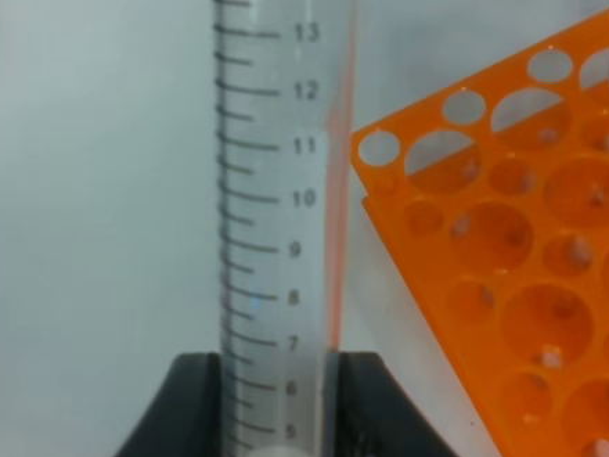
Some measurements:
The picture puts the point at (x=426, y=290) at a depth of 325 mm.
The point at (x=50, y=438) appears at a camera distance of 372 mm.
The point at (x=202, y=54) and the point at (x=46, y=90) sit about 92 mm from each other.
